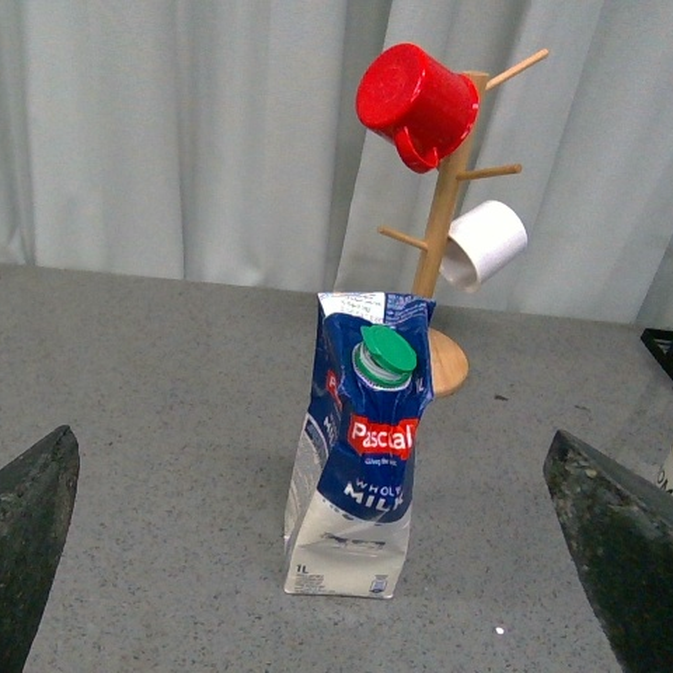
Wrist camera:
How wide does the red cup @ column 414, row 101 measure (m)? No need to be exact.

about 0.06 metres

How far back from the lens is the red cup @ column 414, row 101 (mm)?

about 403 millimetres

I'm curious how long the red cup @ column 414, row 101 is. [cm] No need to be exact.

about 9 centimetres

